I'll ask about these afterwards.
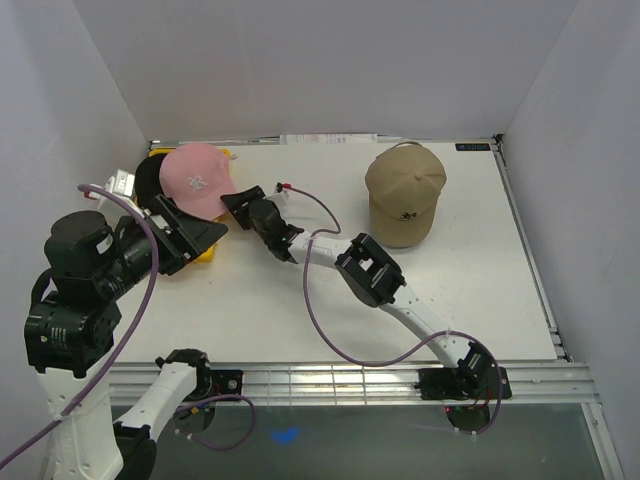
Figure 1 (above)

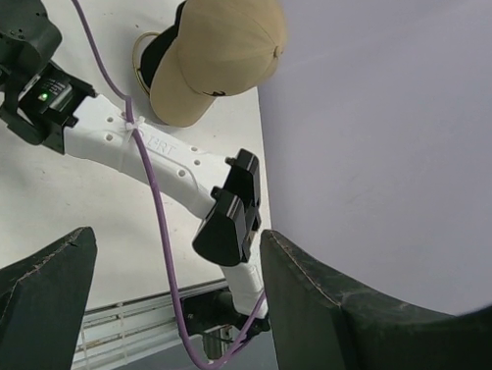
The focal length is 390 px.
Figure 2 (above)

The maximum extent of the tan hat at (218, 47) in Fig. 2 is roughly 26.7 centimeters.
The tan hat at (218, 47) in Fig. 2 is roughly 15.4 centimeters across.
